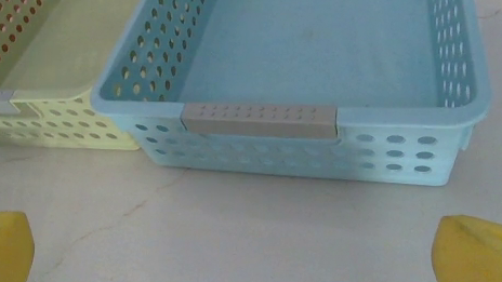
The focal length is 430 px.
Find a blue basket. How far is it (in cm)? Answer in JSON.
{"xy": [301, 39], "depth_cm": 35.3}
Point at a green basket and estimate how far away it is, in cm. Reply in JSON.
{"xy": [5, 71], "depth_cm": 43.6}
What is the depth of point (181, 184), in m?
0.295
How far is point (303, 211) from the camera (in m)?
0.258
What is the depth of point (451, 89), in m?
0.238
